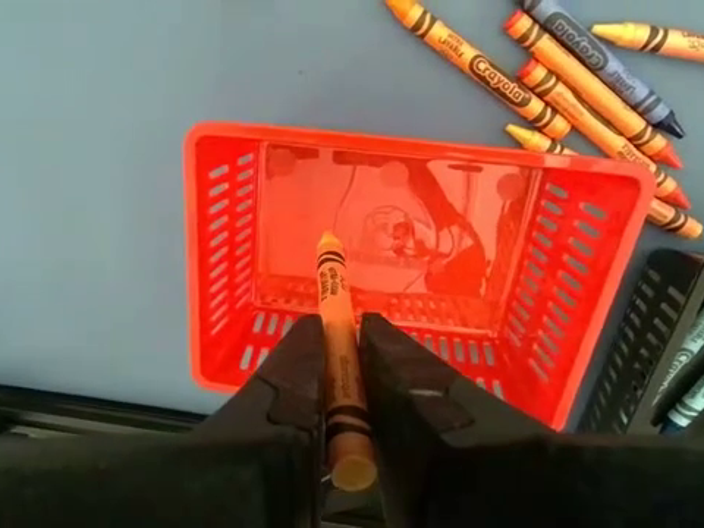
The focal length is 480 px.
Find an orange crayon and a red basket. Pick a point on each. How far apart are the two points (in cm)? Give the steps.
Orange crayon: at (332, 299), depth ≈ 11.3 cm
Red basket: at (417, 264), depth ≈ 22.7 cm
Difference across the image ≈ 4.9 cm
Depth difference = 22.7 − 11.3 = 11.4 cm
Distance = √(difference across the image² + depth difference²) = √(4.9² + 11.4²) = 12.4 cm
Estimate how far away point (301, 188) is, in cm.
22.0
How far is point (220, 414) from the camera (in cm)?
6.4
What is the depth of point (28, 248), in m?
0.258
